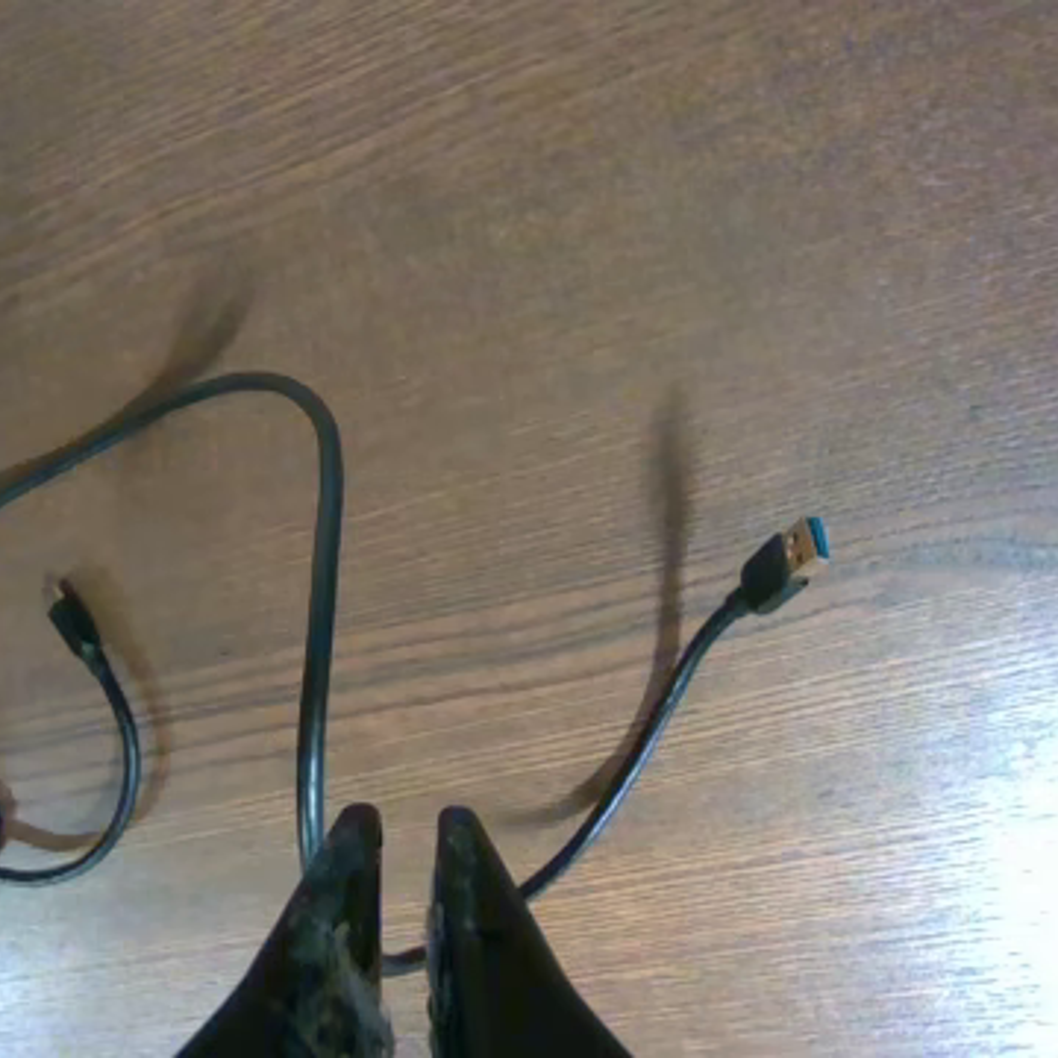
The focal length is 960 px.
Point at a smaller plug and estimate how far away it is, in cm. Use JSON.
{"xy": [794, 556], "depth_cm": 27.2}
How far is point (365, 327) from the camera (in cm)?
30.6
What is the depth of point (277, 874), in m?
0.343
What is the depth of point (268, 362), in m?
0.316
